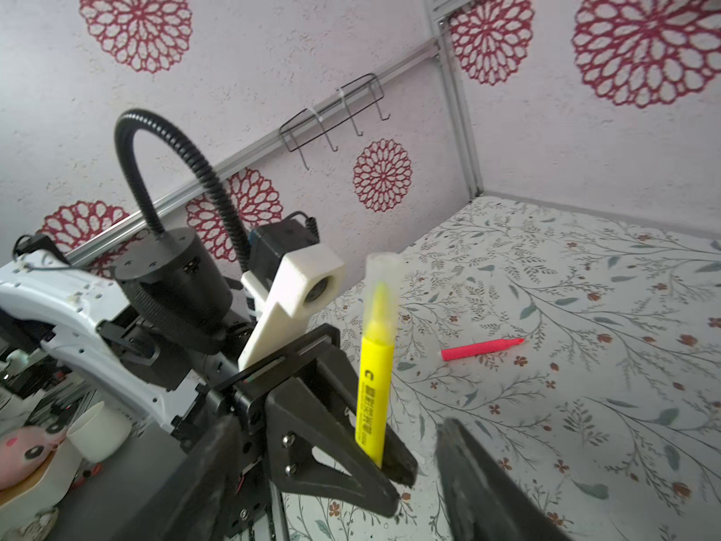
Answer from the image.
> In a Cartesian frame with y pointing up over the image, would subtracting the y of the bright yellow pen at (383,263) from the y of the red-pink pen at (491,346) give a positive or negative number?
negative
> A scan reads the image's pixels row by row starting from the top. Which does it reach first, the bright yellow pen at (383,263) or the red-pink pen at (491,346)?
the bright yellow pen
